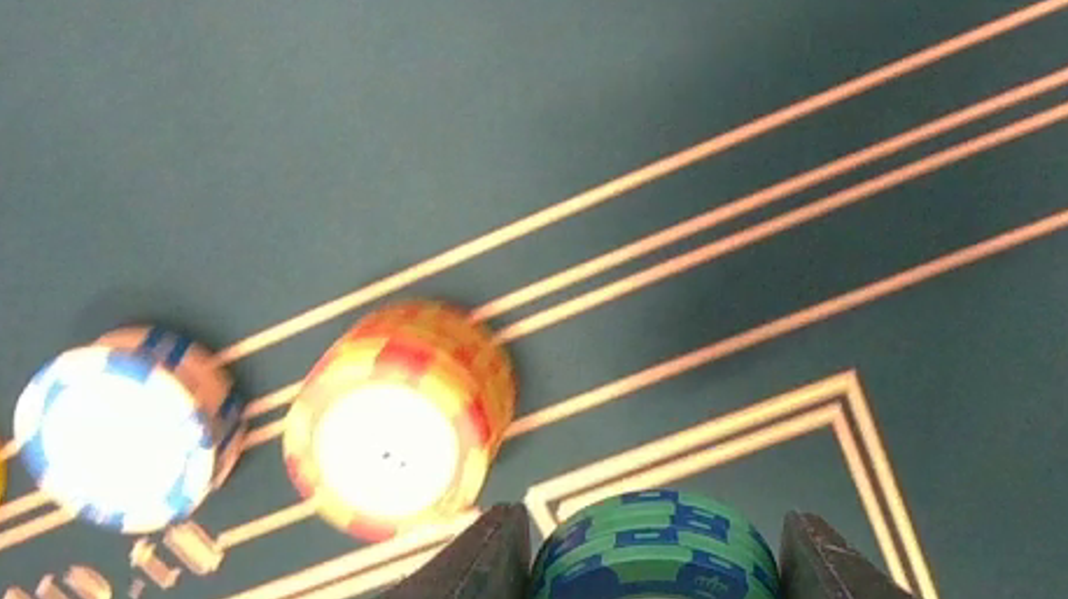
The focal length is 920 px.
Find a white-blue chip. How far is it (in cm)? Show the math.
Pixel: (131, 418)
Edge pixels: (57, 501), (207, 351)
Size in the image = sqrt((207 - 57)^2 + (501 - 351)^2) = 212 px
Actual size ≈ 4.4 cm
Depth = focal length * actual size / size in the image = 920 * 4.4 / 212 = 19.1 cm
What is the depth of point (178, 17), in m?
0.171
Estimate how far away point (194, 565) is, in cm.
22.0
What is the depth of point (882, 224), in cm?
18.3
